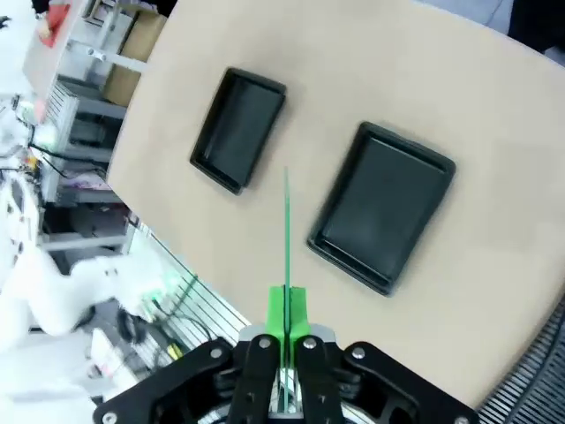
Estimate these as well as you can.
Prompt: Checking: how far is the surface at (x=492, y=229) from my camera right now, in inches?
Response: 13.3 in.

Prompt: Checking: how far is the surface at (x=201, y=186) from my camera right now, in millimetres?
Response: 580 mm.

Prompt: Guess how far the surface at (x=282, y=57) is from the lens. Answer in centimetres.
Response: 48.7 cm.

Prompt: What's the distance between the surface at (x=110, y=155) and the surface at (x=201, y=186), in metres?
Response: 1.447 m.

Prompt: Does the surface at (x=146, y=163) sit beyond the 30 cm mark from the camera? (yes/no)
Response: Yes.

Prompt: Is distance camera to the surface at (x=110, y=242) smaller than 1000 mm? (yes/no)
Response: No.

